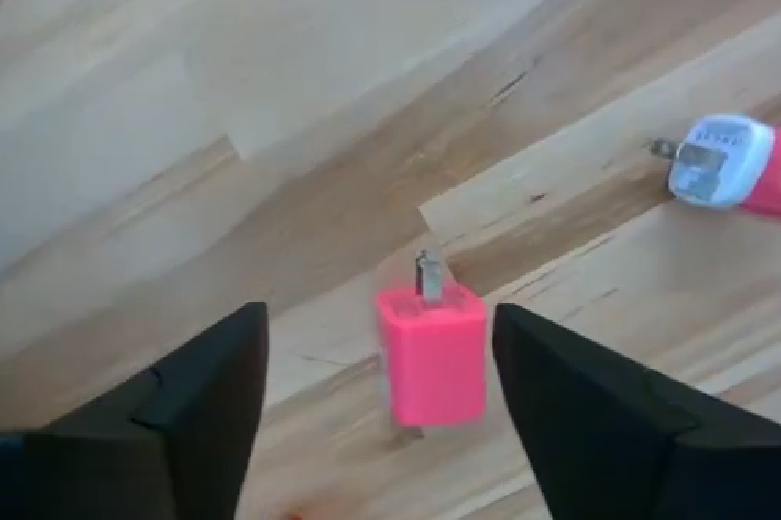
If the pink-and-white block at (745, 167) were pulled directly toward the pink plug block at (434, 354), would it move to the left or right in the image?
Answer:
left
With y growing downward, would a filter keeping objects whose y is greater than the y of the pink-and-white block at (745, 167) keep the pink plug block at (434, 354)?
Answer:
yes
Which appears later when sweeping across the photo from left to right, the pink-and-white block at (745, 167) or the pink plug block at (434, 354)?
Answer:
the pink-and-white block
